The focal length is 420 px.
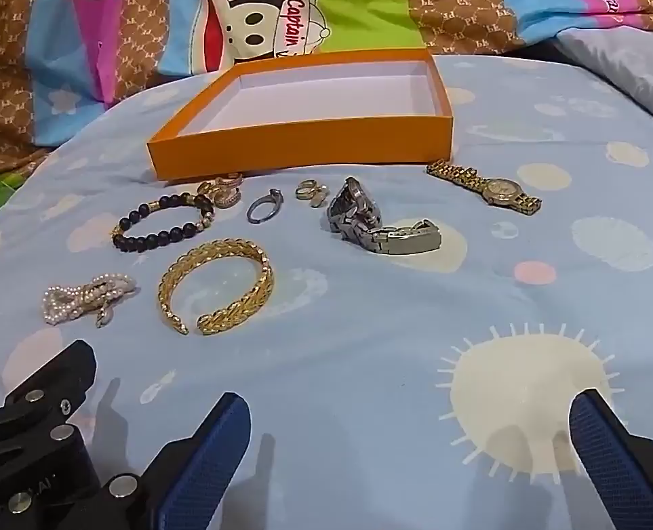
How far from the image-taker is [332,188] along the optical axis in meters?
0.249

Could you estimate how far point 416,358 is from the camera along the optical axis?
15.1 centimetres

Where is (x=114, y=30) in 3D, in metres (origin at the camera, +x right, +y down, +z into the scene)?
(-0.403, -0.415, 0.603)

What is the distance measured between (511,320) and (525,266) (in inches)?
1.39

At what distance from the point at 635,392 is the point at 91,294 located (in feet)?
0.830

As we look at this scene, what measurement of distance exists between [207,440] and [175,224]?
0.609ft

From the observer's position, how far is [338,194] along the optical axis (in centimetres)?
22.1

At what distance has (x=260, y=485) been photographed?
12.4cm

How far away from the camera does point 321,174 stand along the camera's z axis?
0.858 feet

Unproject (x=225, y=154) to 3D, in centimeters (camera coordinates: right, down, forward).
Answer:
(-6.9, -7.3, 26.9)

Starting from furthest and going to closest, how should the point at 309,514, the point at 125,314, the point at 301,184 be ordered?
the point at 301,184
the point at 125,314
the point at 309,514

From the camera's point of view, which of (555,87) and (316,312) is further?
(555,87)

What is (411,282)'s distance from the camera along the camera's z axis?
0.181m

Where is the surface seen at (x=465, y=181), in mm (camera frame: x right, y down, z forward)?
(80, -49, 233)

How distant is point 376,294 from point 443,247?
1.72 inches

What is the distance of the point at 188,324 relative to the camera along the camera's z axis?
0.184 metres

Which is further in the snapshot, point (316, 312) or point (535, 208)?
point (535, 208)

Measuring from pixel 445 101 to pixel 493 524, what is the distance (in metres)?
0.259

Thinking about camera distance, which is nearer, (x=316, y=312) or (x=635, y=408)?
(x=635, y=408)

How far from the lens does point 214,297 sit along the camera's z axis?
0.194 m

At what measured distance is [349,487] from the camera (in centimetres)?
11.9

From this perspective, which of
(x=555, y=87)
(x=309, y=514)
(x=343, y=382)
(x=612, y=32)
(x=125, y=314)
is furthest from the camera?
(x=612, y=32)

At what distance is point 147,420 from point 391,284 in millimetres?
118
